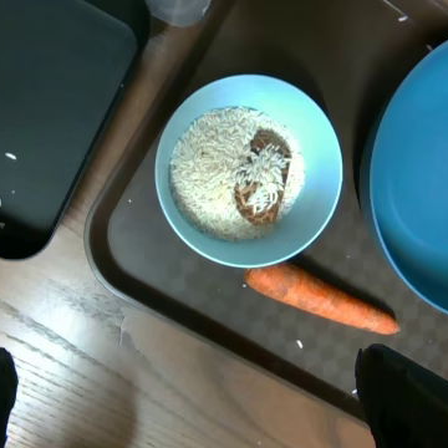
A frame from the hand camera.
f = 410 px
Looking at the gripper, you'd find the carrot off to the right in this shot.
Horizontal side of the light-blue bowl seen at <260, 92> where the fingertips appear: left
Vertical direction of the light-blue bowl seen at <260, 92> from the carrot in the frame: up
